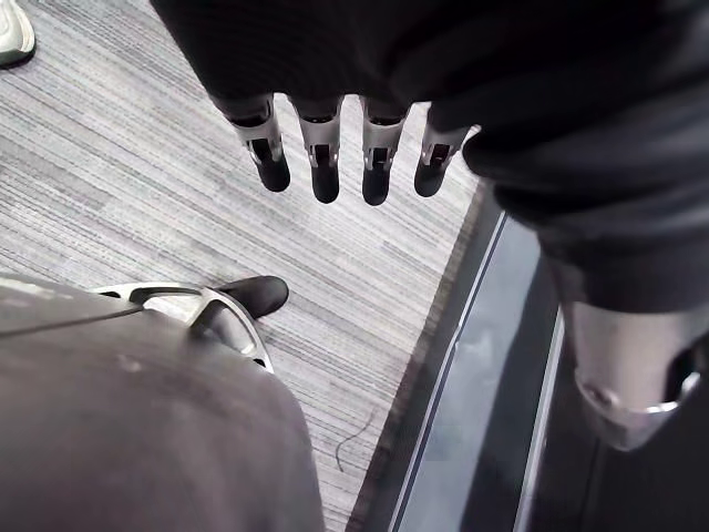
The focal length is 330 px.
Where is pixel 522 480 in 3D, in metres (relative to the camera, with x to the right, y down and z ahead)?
(0.244, 0.317, 0.522)

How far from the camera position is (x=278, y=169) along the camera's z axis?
153mm

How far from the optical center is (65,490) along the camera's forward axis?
6.8 centimetres

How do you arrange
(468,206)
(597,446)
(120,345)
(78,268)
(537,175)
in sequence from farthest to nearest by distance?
(468,206) → (597,446) → (78,268) → (120,345) → (537,175)

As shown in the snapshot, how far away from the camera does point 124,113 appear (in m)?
0.543

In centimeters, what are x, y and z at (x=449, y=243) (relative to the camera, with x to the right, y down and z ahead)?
(18.1, -7.0, 71.6)

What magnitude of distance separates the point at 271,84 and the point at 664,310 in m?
0.098

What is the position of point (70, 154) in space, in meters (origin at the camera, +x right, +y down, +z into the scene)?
(-0.448, -0.184, 0.510)

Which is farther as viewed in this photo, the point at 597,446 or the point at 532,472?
the point at 597,446

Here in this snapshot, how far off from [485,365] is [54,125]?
76.5cm

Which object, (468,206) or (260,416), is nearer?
(260,416)

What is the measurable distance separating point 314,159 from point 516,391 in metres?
0.543

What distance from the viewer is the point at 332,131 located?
138 millimetres

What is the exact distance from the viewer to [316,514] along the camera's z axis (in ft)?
0.453

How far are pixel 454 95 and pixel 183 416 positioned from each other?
4.65 inches

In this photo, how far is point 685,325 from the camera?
0.067 m

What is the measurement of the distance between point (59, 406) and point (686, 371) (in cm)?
14.9

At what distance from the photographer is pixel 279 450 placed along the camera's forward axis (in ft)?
0.438

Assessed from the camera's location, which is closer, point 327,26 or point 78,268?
point 327,26

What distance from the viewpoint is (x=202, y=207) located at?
1.851ft

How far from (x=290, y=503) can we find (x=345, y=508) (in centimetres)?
52.8

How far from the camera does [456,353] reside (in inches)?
21.02

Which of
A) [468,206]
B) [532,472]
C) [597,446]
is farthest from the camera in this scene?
[468,206]
